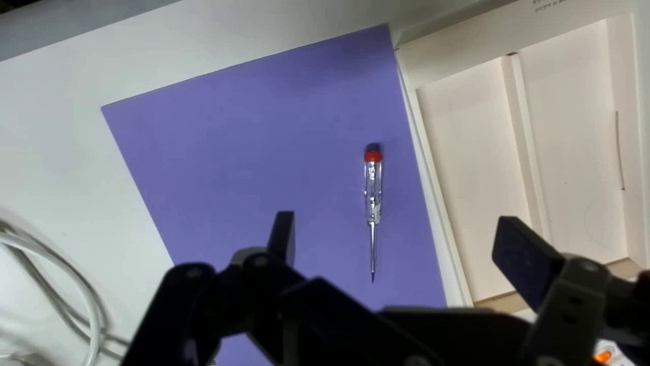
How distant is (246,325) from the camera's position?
0.381 ft

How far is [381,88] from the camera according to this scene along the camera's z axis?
0.328 meters

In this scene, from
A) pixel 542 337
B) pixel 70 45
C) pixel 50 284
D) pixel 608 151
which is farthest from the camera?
pixel 50 284

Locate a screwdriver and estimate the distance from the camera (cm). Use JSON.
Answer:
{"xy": [372, 216], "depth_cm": 35.6}

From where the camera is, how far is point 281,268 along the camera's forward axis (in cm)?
11.2

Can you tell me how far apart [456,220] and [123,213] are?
0.323 meters

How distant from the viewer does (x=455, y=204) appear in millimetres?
360

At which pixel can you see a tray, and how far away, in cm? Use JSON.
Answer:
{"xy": [524, 148], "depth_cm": 33.7}

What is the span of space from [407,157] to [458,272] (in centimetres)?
13.1

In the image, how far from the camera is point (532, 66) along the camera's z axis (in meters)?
0.321

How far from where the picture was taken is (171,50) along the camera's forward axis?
31.5 centimetres

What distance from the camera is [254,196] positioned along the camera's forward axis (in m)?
0.357

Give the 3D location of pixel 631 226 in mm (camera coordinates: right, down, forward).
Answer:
(301, 41, 369)

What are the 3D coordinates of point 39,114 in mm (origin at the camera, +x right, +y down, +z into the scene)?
(-254, -62, 329)

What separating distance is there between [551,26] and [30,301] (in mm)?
549

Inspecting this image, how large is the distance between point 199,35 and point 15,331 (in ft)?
1.216

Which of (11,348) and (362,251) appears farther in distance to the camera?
(11,348)

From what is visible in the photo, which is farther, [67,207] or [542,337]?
[67,207]

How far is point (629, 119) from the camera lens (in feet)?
1.077
